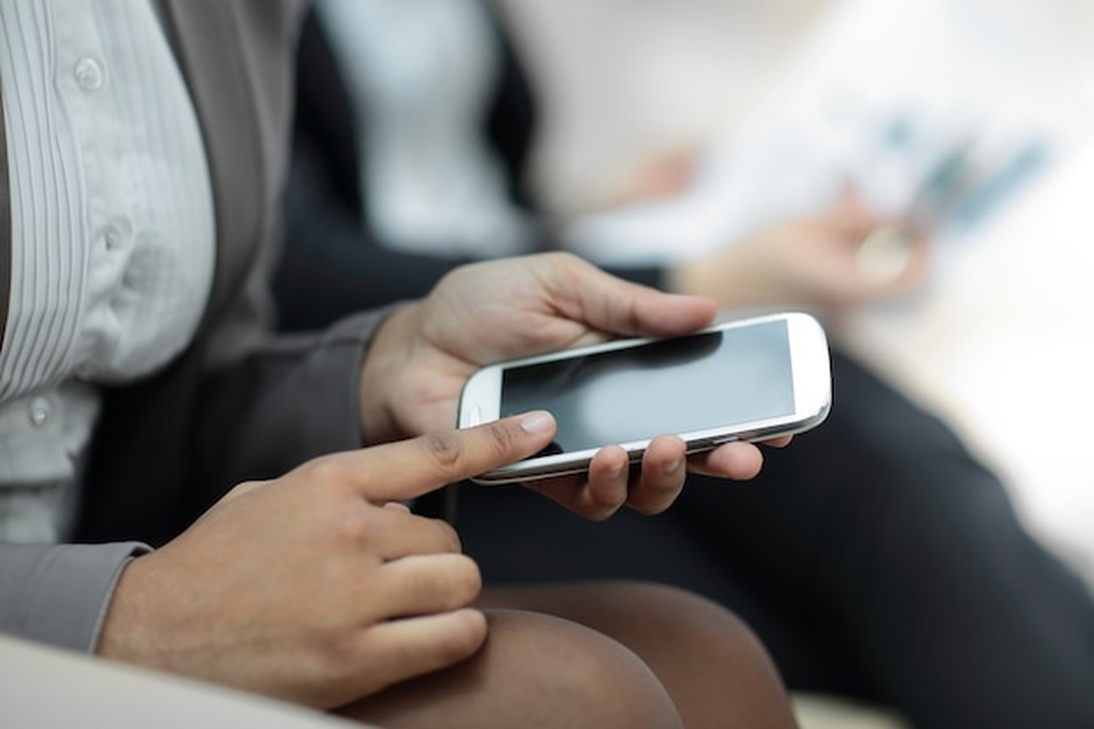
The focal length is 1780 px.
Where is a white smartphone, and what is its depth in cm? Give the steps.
Position in the image: (659, 390)
Edge pixels: (460, 422), (827, 369)
Span in pixels = √((827 - 460)² + (422 - 369)²) = 371 px
Actual span ≈ 13.2 cm
Distance = focal length × actual span / span in pixels = 1780 × 13.2 / 371 = 63.3 cm
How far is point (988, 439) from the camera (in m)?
0.929
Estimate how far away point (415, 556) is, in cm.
54.9
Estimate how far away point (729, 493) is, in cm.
88.3
